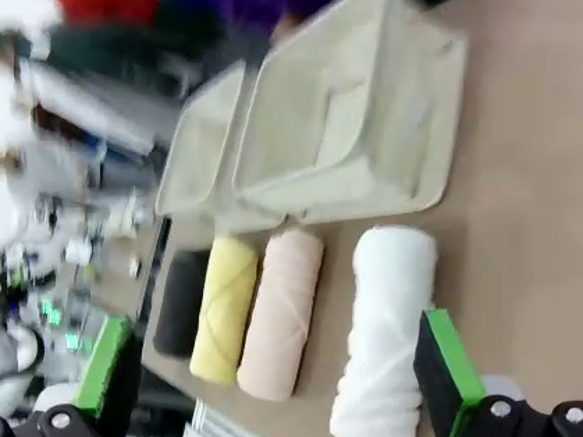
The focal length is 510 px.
Query: Which way must the white towel at [391, 324] move to reach the peach towel at [281, 311], left or right?
Result: Left
Query: Does the peach towel at [281, 311] measure under 5 centimeters across?
Result: No
